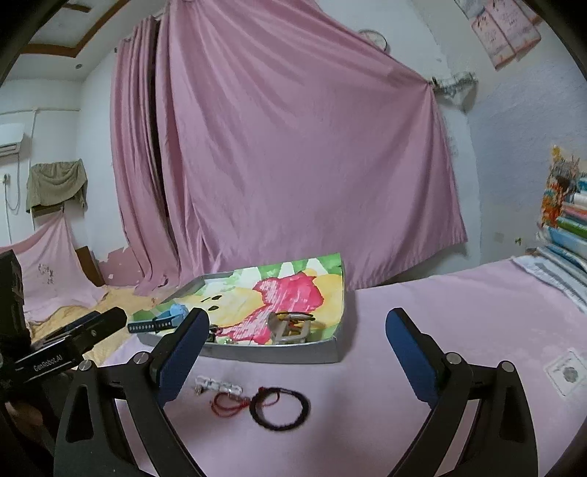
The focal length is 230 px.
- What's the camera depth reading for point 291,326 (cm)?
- The estimated depth of point 291,326 from the camera is 25.3 centimeters.
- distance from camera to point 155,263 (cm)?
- Point 155,263 appears at a camera distance of 154.5 centimeters.
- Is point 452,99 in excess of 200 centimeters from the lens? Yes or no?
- No
